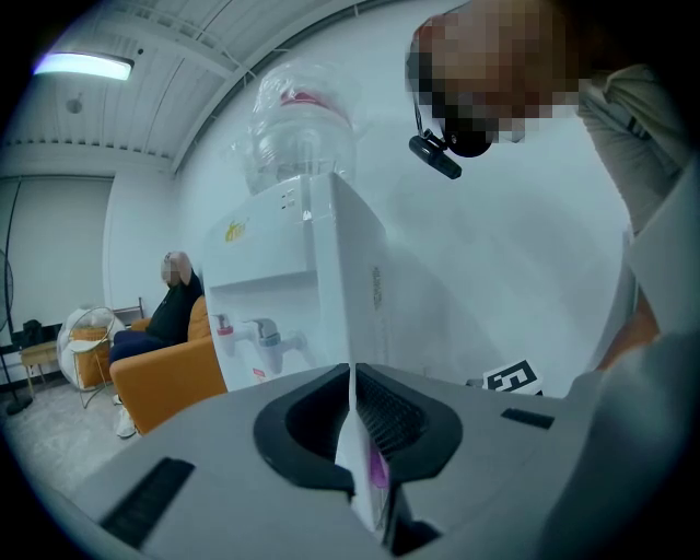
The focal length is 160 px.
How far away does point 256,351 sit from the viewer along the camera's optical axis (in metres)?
0.260

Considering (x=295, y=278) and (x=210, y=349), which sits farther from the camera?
(x=210, y=349)

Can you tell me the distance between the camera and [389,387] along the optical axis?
70mm

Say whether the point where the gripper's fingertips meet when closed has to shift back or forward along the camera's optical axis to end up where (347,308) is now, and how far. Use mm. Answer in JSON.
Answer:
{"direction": "forward", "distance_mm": 39}

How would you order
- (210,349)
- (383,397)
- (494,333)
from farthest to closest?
(210,349)
(494,333)
(383,397)

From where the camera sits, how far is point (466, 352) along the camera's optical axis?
412mm

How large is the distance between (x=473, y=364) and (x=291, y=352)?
52.2 centimetres

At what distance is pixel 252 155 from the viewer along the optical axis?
0.766 feet

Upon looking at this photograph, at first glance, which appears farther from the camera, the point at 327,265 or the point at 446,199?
the point at 446,199

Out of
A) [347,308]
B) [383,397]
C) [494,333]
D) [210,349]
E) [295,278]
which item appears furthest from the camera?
[210,349]

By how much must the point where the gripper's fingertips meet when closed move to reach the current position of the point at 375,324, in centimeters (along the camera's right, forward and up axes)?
(2.9, 12.3, -1.2)

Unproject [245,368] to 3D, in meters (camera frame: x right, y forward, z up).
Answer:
(-0.212, 0.278, -0.180)

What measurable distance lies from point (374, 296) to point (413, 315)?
29.5cm

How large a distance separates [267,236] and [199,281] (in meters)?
1.311

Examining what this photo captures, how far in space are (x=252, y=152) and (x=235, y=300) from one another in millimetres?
272

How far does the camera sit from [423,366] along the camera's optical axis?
1.540 feet

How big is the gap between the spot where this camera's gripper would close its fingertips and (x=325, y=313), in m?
0.058

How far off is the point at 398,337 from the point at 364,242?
389mm

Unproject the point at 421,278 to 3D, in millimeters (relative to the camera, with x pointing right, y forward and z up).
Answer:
(206, 454, 3)

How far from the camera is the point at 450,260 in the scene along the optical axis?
1.361 feet

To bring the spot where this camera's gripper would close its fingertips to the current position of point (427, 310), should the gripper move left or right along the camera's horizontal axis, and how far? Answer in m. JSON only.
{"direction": "right", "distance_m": 0.218}

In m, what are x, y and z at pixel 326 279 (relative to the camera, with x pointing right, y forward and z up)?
(-0.022, 0.152, 0.000)

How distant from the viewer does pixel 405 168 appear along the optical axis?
43.4cm

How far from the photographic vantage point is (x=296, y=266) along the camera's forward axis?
15.8cm

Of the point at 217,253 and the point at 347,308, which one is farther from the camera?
the point at 217,253

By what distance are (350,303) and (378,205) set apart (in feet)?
1.383

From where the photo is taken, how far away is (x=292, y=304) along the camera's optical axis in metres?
0.211
